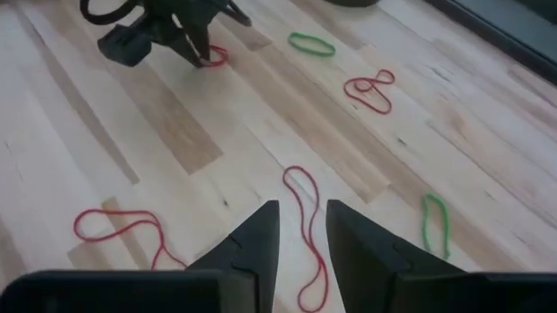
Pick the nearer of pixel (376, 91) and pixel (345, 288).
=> pixel (345, 288)
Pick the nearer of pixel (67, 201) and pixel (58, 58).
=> pixel (67, 201)
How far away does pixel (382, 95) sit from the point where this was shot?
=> 16.2 in
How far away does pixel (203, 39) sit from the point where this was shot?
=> 14.8 in
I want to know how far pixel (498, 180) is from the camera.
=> 14.4 in
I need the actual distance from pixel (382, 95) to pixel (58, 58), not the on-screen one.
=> 17.0 in
